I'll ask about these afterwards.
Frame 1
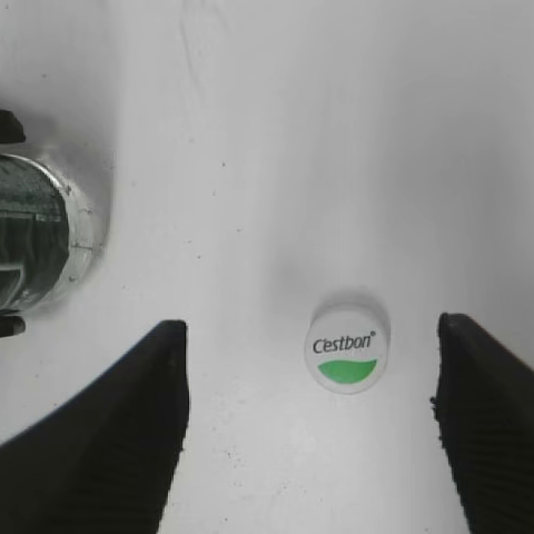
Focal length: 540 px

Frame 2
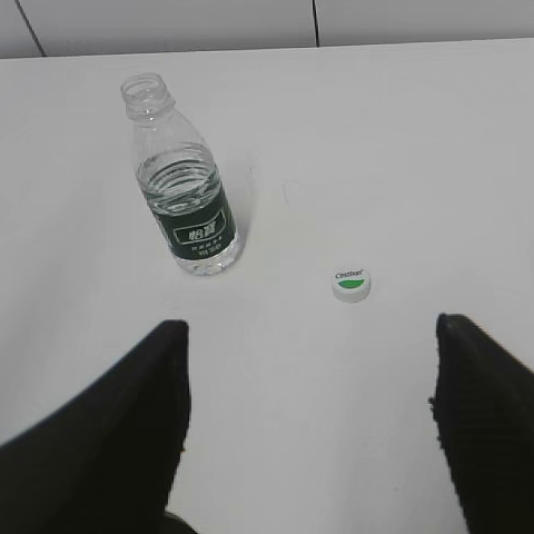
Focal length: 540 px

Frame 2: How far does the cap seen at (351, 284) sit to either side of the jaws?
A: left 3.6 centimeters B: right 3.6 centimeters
B
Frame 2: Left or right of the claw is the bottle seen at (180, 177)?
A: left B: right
A
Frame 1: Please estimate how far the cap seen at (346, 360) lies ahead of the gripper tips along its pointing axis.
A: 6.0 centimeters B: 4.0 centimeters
A
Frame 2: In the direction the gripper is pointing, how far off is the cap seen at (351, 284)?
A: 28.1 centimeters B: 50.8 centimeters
A
